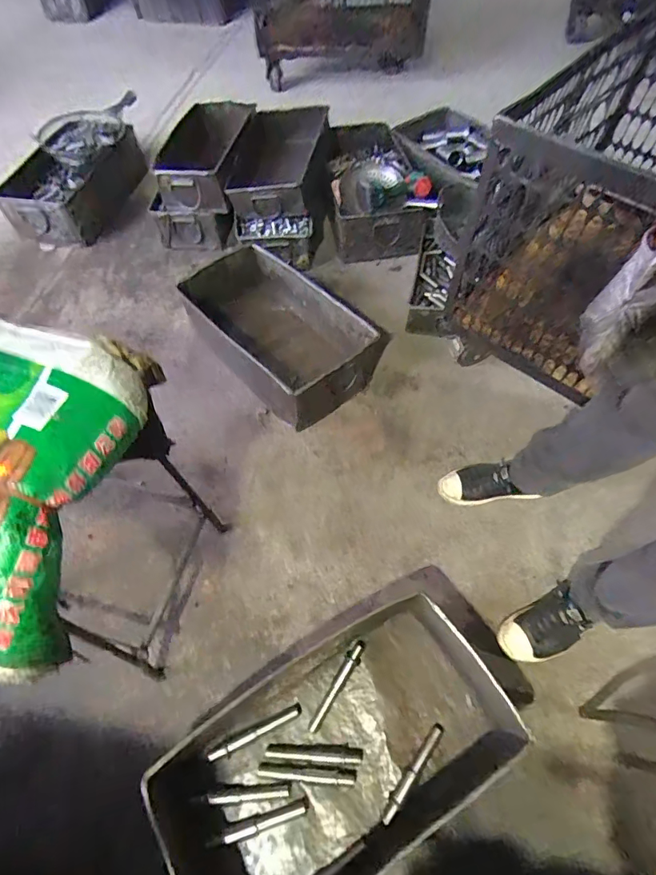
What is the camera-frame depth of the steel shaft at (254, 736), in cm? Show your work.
Opposite edges: (207, 758), (301, 706)
Physical size across the line of sight ~ 21.2 cm
Size in pixels = sqrt((301 - 207)**2 + (758 - 706)**2) = 107 px
Focal length ~ 460 px
Distance from the camera = focal length * physical size / size in pixels = 460 * 21.2 / 107 = 91.1 cm
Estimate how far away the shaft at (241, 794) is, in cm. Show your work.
Opposite edges: (192, 799), (291, 788)
Physical size across the line of sight ~ 18.6 cm
Size in pixels = sqrt((291 - 192)**2 + (799 - 788)**2) = 100 px
Distance from the camera = focal length * physical size / size in pixels = 460 * 18.6 / 100 = 85.6 cm
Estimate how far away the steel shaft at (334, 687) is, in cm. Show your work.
Opposite edges: (362, 640), (312, 734)
Physical size across the line of sight ~ 22.0 cm
Size in pixels = sqrt((362 - 312)**2 + (734 - 640)**2) = 106 px
Distance from the camera = focal length * physical size / size in pixels = 460 * 22.0 / 106 = 95.5 cm
